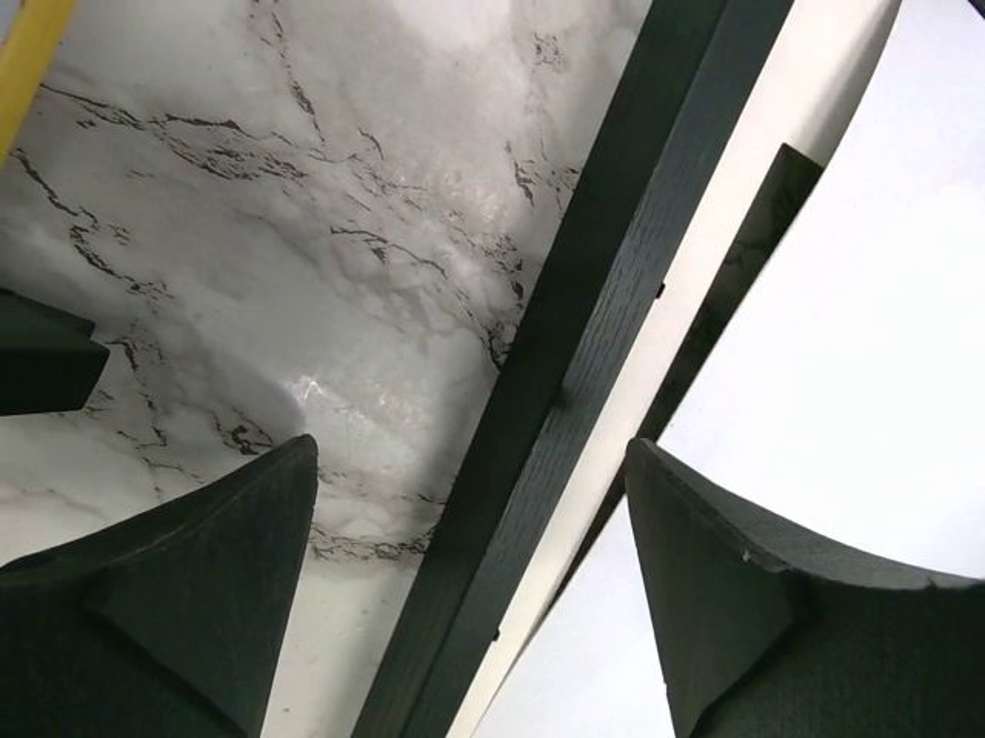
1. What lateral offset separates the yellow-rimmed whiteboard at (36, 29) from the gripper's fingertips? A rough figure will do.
Approximately 2 inches to the left.
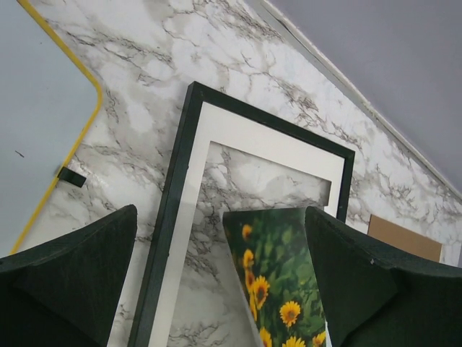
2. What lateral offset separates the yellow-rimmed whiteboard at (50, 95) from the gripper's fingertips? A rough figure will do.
Approximately 6 inches to the left.
